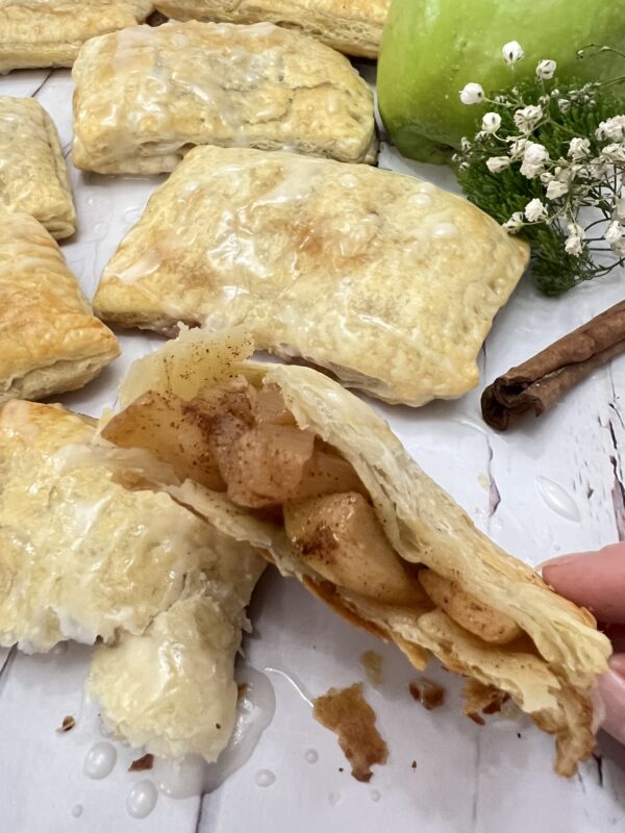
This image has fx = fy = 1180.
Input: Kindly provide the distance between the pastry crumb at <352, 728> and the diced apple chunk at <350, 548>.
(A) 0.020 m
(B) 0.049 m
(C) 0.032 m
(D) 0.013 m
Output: (B)
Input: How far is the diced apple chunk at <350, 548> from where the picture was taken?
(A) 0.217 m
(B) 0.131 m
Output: (A)
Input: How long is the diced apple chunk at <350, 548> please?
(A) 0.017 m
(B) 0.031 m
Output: (B)
